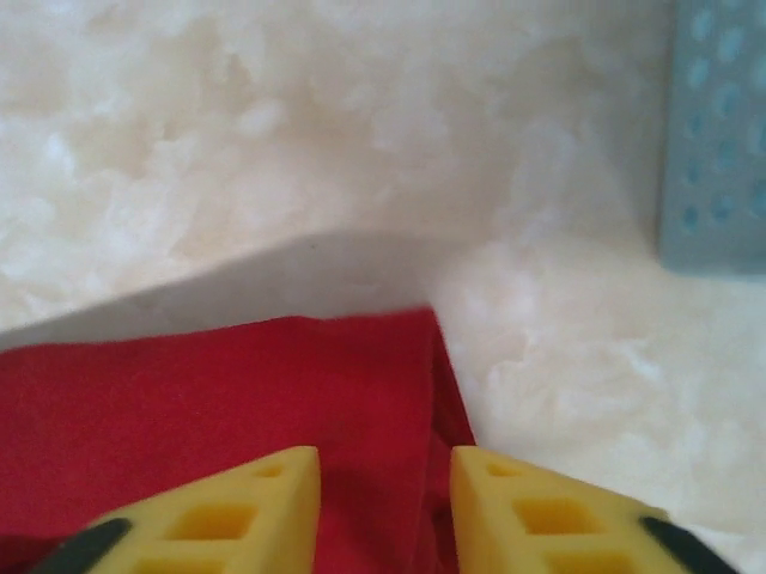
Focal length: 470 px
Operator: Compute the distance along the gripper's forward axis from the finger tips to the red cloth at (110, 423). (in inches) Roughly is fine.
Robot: 2 in.
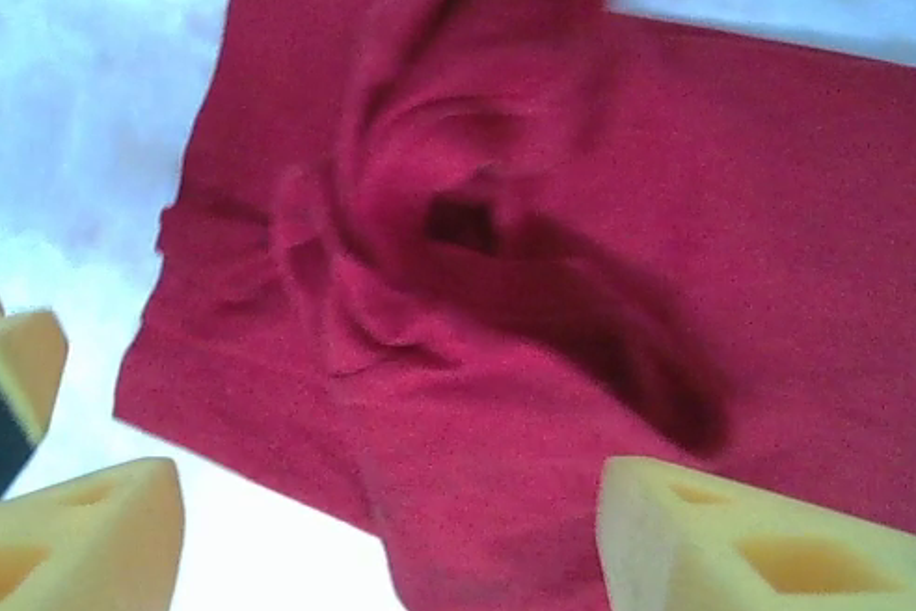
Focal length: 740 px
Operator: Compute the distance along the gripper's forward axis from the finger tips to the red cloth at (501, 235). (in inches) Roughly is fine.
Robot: 6 in.
